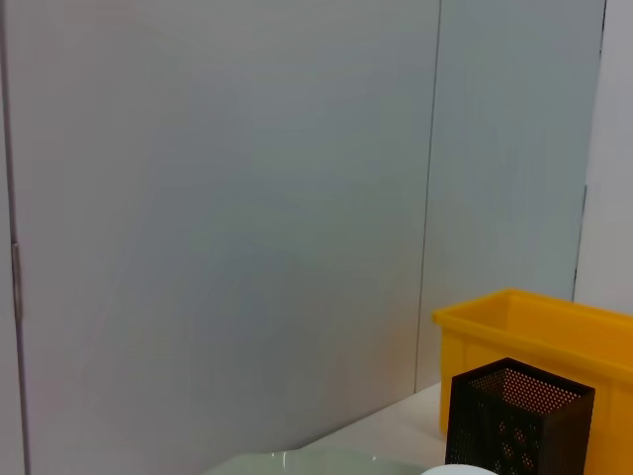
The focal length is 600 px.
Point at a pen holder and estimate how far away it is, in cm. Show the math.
Location: (514, 421)
Edges: (449, 411), (590, 424)
Apparent span = √((590 - 449)² + (424 - 411)²) = 142 px
Real span ≈ 9.6 cm
Distance from the camera = focal length · real span / apparent span = 600 · 9.6 / 142 = 40.6 cm
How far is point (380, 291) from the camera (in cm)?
59.8
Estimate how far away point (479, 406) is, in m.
0.416
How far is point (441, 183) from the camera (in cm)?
64.3
